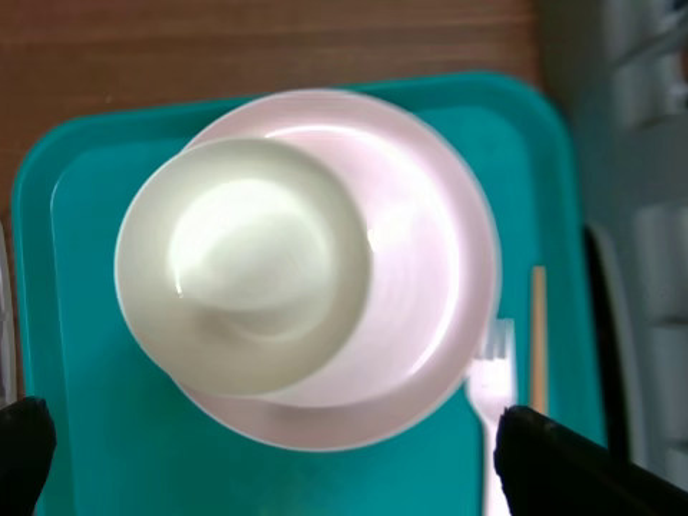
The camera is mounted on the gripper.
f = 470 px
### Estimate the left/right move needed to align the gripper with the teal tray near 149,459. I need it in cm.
Left: 7.1 centimeters

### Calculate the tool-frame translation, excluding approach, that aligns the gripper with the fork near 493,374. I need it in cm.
Right: 11.6 centimeters and down: 9.2 centimeters

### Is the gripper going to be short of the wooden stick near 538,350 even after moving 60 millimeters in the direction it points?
Yes

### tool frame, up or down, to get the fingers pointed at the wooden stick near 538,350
Down

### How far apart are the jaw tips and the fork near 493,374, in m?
0.194 meters

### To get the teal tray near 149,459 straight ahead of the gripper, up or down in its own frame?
Down

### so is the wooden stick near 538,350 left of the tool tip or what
No

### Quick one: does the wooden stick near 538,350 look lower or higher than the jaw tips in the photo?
Higher

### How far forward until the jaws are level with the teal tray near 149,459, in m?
0.115 meters

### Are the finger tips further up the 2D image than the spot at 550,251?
No

